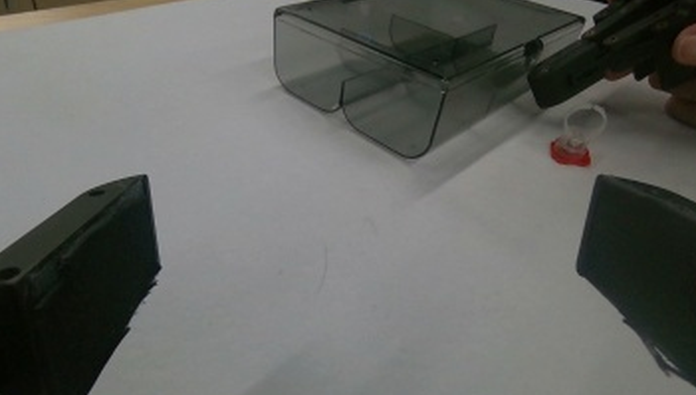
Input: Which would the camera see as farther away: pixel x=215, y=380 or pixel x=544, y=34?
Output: pixel x=544, y=34
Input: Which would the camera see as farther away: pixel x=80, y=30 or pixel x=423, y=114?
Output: pixel x=80, y=30
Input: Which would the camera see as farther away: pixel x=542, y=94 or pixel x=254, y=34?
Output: pixel x=254, y=34
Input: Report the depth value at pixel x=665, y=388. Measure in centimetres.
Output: 15.0 cm
